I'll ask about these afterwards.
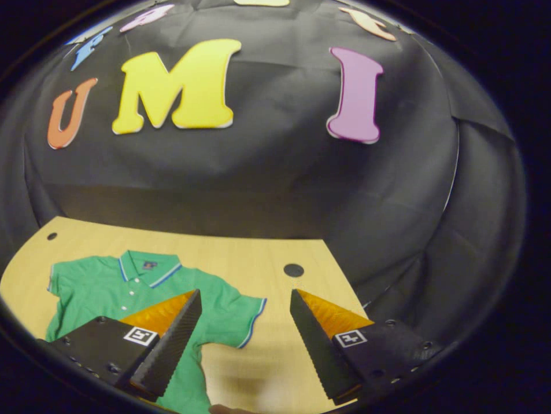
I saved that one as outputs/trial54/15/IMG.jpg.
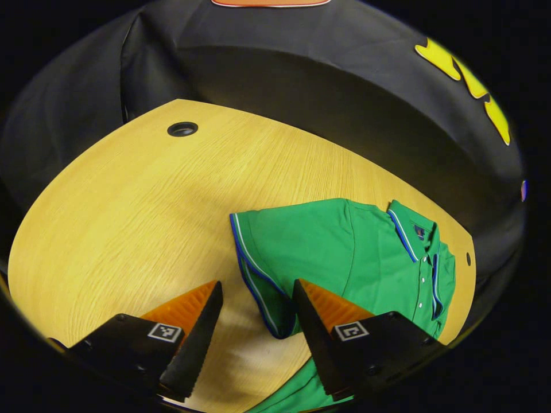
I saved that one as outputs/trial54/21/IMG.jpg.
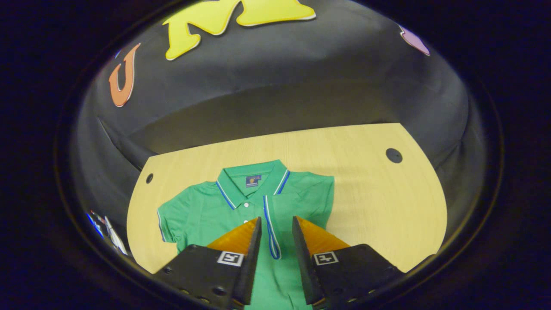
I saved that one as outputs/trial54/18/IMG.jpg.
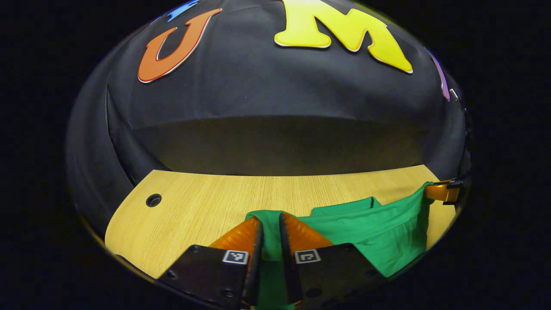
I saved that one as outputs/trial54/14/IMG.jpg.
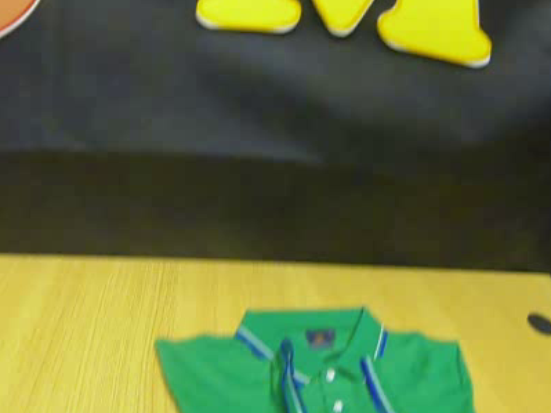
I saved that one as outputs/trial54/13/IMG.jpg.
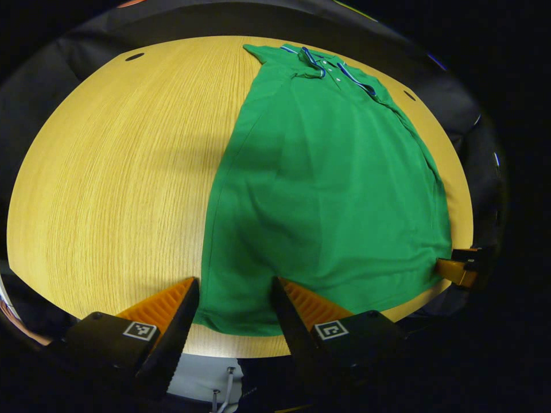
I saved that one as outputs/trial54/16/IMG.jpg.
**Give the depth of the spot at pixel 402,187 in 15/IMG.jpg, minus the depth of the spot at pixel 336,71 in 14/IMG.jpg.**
27.0 centimetres

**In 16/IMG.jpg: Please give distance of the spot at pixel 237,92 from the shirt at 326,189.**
19.3 centimetres

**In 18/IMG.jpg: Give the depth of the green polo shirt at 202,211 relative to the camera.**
25.2 centimetres

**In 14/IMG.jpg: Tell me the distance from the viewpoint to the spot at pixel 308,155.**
28.7 centimetres

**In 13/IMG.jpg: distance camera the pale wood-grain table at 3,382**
32.1 centimetres

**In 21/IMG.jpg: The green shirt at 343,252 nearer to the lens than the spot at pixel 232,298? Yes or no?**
no

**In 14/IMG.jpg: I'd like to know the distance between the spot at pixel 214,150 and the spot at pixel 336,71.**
31.6 centimetres

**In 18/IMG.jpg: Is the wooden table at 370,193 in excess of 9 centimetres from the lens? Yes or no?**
yes

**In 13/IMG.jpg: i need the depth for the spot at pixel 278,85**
45.8 centimetres

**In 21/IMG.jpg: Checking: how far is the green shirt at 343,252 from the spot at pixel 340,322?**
11.6 centimetres

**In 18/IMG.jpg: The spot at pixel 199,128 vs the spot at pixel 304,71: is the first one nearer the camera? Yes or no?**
no

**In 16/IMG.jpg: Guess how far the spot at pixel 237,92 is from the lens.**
20.9 centimetres

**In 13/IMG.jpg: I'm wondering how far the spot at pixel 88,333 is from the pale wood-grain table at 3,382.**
11.1 centimetres

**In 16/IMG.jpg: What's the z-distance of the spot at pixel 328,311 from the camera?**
8.7 centimetres

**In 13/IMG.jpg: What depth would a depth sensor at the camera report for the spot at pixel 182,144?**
47.0 centimetres

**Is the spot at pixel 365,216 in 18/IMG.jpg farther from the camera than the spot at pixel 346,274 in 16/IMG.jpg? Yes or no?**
yes

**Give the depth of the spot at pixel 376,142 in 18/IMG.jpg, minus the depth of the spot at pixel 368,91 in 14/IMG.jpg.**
11.8 centimetres

